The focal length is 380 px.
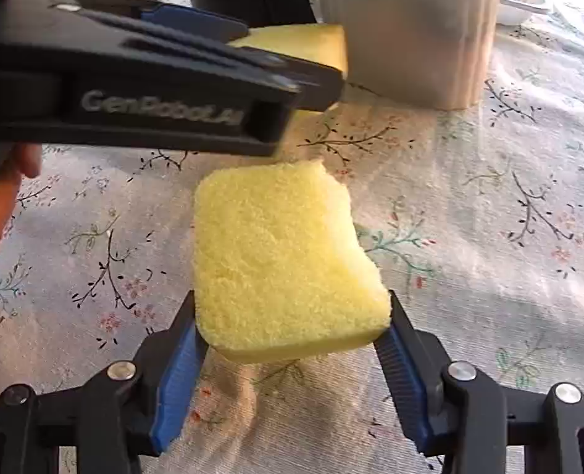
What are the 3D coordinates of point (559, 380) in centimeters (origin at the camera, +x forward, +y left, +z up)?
(11.8, -10.8, -6.1)

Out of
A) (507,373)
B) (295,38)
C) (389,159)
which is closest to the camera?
(507,373)

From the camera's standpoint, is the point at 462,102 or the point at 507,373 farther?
the point at 462,102

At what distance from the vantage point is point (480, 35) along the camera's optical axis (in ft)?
0.53

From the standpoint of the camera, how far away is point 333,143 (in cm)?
19.6

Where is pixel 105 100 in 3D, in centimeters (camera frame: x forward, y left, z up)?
(6.1, 3.5, 2.5)

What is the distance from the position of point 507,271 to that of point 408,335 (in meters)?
0.08

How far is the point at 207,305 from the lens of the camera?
107mm

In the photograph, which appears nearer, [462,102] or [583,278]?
[583,278]

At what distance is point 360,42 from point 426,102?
0.169ft

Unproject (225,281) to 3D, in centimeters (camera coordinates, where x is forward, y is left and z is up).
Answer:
(11.1, 2.0, -1.4)

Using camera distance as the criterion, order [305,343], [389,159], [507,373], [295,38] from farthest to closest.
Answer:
[389,159] > [295,38] > [507,373] > [305,343]

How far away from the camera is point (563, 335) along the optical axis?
0.415 feet

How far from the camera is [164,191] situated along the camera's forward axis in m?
0.19

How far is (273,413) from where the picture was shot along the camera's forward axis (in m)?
0.13

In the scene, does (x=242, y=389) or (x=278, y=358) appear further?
(x=242, y=389)

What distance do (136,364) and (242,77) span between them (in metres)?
0.07

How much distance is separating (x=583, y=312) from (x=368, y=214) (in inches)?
4.43

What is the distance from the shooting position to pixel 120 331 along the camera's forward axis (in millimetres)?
155

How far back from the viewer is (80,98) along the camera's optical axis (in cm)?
5.8

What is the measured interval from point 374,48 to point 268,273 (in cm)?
14.7

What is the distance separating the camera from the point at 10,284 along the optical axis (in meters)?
0.17

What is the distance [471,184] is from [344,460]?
0.14 meters
